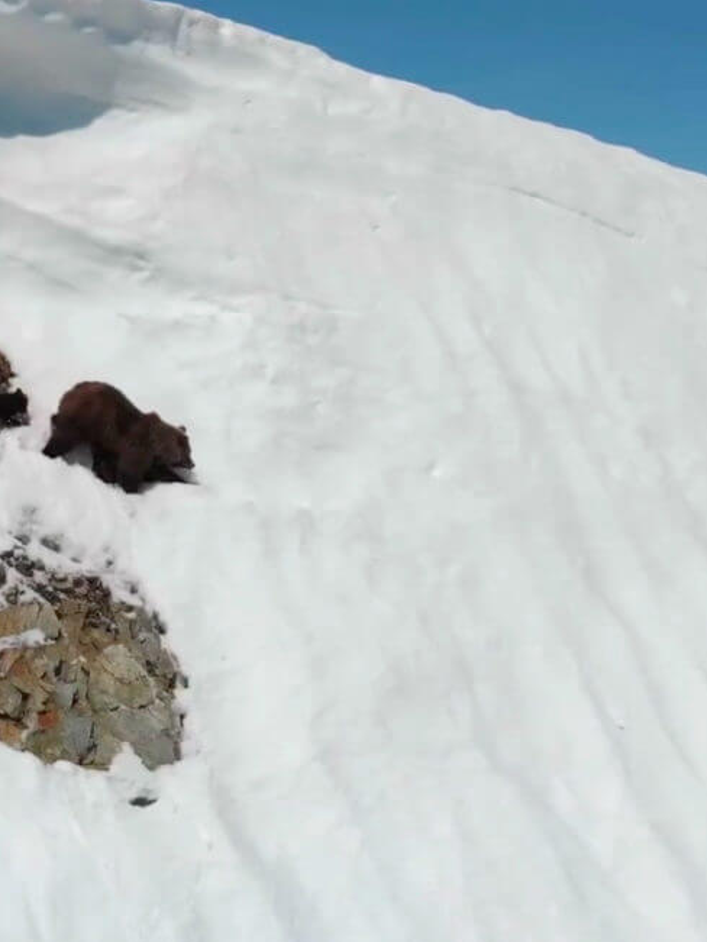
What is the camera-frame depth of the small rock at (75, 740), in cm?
462.9
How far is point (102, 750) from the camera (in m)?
4.633
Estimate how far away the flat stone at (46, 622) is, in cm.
494.9
